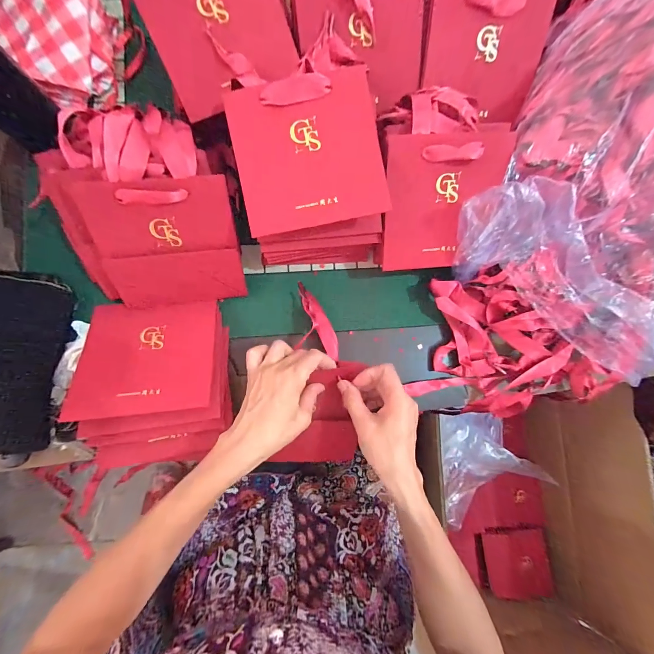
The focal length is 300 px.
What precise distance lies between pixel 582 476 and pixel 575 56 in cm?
72.1

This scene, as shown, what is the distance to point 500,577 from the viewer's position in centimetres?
69.0

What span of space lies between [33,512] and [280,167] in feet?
3.588

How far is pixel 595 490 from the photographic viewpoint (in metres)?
0.598

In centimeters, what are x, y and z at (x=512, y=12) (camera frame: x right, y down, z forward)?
(20.8, -35.1, 33.7)

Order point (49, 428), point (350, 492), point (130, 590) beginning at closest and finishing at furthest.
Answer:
point (130, 590) < point (49, 428) < point (350, 492)

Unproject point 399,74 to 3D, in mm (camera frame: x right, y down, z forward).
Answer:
(87, -303, 361)

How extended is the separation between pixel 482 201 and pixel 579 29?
9.40 inches

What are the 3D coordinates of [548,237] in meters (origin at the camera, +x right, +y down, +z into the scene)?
(0.230, -0.093, 0.314)

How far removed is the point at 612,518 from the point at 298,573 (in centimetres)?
61.3

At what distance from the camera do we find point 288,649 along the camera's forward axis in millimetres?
266

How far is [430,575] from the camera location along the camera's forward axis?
31.0 cm

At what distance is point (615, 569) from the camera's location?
0.568 meters

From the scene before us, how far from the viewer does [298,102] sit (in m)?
0.291

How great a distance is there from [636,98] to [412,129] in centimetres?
20.0

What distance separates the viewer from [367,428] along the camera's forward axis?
1.058 feet

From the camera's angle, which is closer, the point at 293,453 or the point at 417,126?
the point at 417,126

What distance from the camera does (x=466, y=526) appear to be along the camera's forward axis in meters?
0.740

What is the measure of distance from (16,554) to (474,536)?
1.142 metres

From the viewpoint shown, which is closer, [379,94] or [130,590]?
[130,590]

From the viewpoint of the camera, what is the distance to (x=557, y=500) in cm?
68.4

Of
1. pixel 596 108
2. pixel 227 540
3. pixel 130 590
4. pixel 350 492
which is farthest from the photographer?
pixel 350 492

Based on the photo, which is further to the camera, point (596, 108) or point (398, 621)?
point (398, 621)
